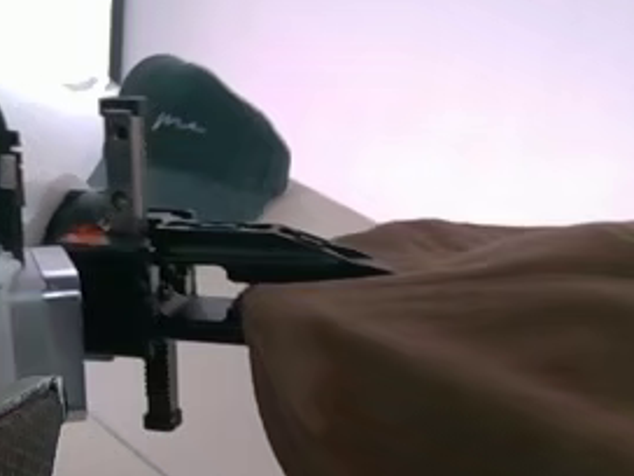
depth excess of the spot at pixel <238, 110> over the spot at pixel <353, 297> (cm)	63.1
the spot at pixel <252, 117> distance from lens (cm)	90.7
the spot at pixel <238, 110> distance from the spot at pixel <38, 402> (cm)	82.1
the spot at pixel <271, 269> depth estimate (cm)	30.2
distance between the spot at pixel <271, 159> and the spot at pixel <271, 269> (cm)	61.6
